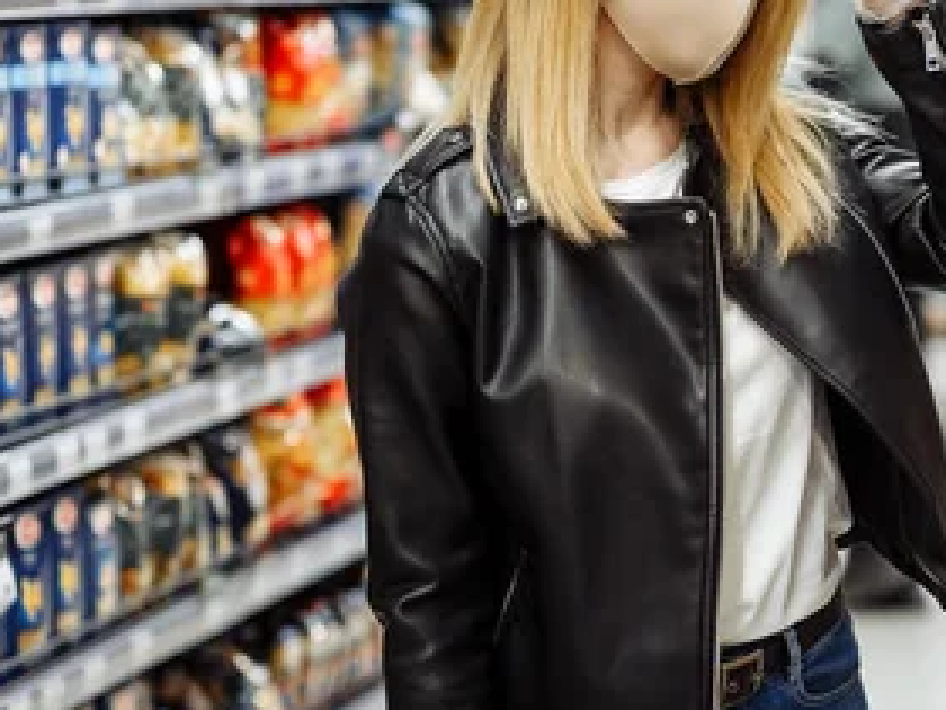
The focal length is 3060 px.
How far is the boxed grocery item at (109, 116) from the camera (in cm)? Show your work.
Edge pixels: (102, 26), (111, 185)
True span ~ 22.1 cm
Apparent span = sqrt((111 - 102)**2 + (185 - 26)**2) = 159 px
Depth = focal length * true span / apparent span = 3060 * 22.1 / 159 = 425.3 cm
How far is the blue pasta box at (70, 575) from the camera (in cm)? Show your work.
Edge pixels: (65, 490), (71, 639)
True span ~ 20.0 cm
Apparent span = sqrt((71 - 65)**2 + (639 - 490)**2) = 149 px
Depth = focal length * true span / apparent span = 3060 * 20.0 / 149 = 410.7 cm
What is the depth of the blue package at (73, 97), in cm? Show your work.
Edge pixels: (68, 22), (73, 191)
True span ~ 22.7 cm
Apparent span = sqrt((73 - 68)**2 + (191 - 22)**2) = 169 px
Depth = focal length * true span / apparent span = 3060 * 22.7 / 169 = 411.0 cm
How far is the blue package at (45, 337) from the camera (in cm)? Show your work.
Edge pixels: (42, 267), (45, 408)
True span ~ 18.6 cm
Apparent span = sqrt((45 - 42)**2 + (408 - 267)**2) = 141 px
Depth = focal length * true span / apparent span = 3060 * 18.6 / 141 = 403.7 cm
